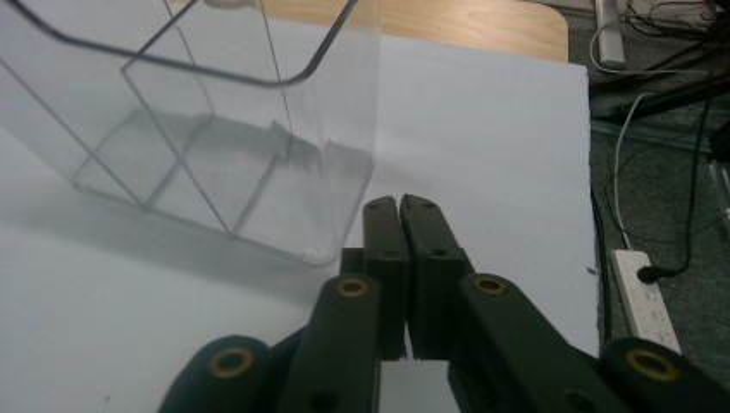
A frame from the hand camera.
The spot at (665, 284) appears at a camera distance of 31 inches.
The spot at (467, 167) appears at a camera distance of 7 inches.
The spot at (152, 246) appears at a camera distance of 6 inches.
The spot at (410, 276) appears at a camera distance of 3 inches.
